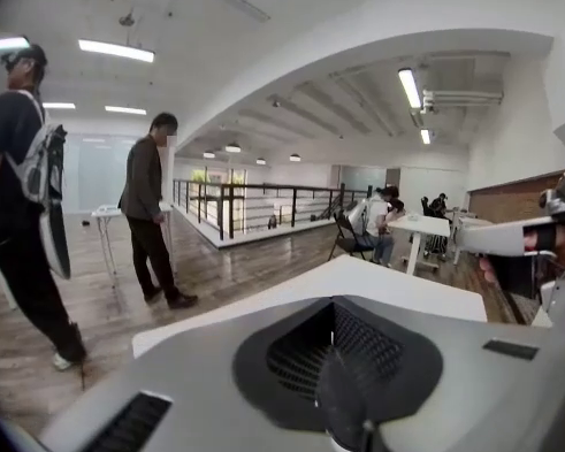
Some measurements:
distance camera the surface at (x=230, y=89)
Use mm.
Approximately 1855 millimetres.
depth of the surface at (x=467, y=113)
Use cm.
That's 173.8 centimetres.
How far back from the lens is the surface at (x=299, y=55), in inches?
It's roughly 41.2 inches from the lens.
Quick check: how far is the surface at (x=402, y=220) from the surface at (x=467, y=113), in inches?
That's roughly 121.3 inches.
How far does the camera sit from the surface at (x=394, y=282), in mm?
The surface at (x=394, y=282) sits about 497 millimetres away.
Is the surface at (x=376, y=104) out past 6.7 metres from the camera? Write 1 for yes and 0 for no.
0
